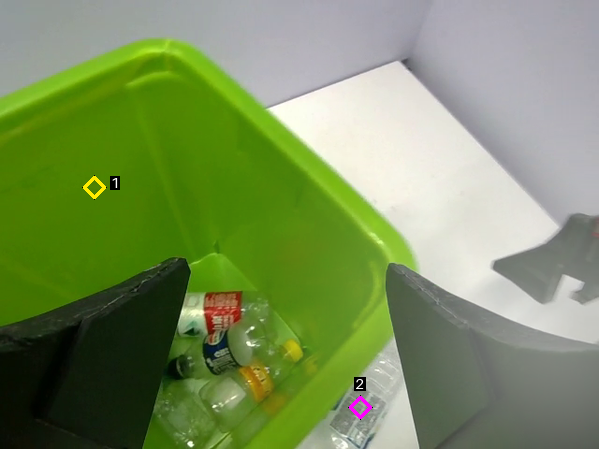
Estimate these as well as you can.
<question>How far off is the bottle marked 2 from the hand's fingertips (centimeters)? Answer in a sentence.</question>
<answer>That's about 40.3 cm.</answer>
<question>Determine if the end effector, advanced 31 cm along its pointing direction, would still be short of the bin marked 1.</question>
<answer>no</answer>
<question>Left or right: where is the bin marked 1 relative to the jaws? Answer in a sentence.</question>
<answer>For the bin marked 1, it's left.</answer>
